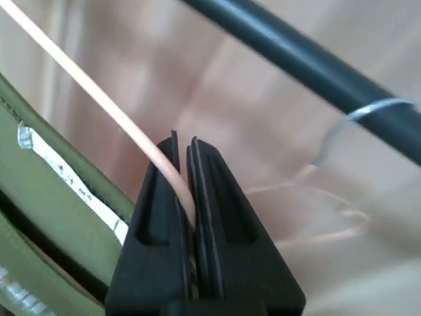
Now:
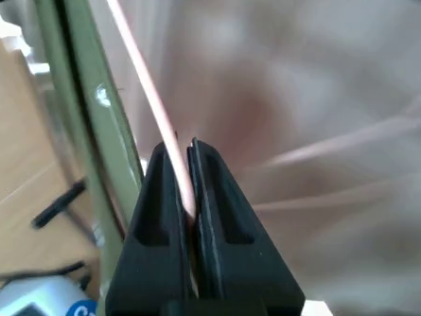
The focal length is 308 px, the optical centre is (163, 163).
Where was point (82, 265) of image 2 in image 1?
out of view
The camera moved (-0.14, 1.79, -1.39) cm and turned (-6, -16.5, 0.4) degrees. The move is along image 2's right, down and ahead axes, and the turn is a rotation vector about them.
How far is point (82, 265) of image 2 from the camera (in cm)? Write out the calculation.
Same point in image 1: out of view, so can't triangulate
Depth by eye ~ 107.0 cm
